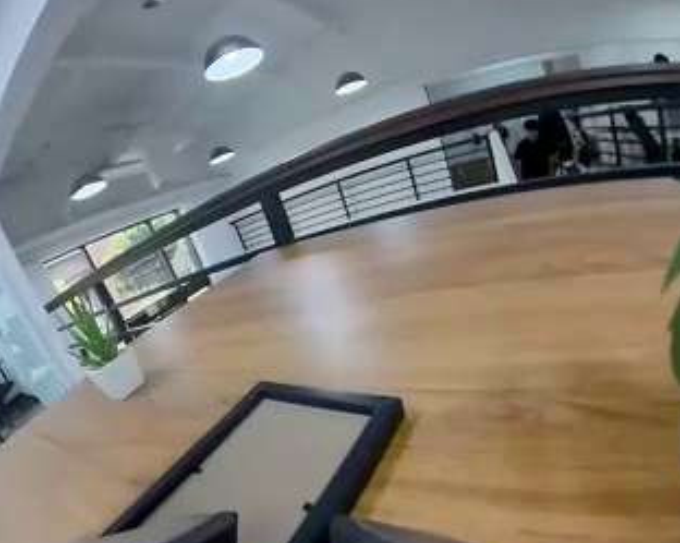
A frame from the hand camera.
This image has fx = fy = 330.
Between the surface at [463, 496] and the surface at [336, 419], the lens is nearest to the surface at [463, 496].
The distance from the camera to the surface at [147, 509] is 13 centimeters.
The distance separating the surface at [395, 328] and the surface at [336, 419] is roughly 12 centimeters.
